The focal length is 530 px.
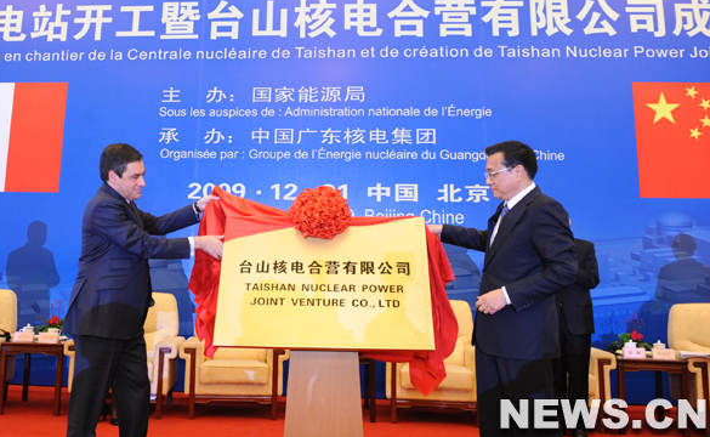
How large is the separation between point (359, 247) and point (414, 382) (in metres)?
0.79

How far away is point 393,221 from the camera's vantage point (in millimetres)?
2430

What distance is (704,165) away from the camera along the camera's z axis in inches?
191

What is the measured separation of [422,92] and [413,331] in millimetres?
3246

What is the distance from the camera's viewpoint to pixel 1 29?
531 centimetres

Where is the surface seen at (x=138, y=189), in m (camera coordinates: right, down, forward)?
(-1.15, -0.15, 2.82)

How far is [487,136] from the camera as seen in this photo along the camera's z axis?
4.92 meters

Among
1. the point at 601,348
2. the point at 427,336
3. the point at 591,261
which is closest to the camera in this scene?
the point at 427,336

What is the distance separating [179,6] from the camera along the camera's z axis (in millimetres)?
5214

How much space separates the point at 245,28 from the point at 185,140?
4.06 ft

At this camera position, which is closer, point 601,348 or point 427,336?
point 427,336

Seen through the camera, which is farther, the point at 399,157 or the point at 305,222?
the point at 399,157

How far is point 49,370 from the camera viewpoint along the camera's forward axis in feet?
16.4

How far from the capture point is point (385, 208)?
4870 mm

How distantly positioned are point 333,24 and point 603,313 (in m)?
3.71

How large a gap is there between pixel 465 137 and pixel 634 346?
226cm

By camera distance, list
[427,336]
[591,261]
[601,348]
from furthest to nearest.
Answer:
[601,348] > [591,261] > [427,336]

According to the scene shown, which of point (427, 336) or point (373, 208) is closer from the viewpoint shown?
point (427, 336)

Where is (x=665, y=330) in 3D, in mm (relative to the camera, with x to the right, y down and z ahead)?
(2820, 1019, 4785)

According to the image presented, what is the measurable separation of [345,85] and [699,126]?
3331 millimetres

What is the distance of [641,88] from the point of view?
499 centimetres

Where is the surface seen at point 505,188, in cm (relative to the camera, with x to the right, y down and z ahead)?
(69, -14, 243)

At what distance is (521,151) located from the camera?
2.41m
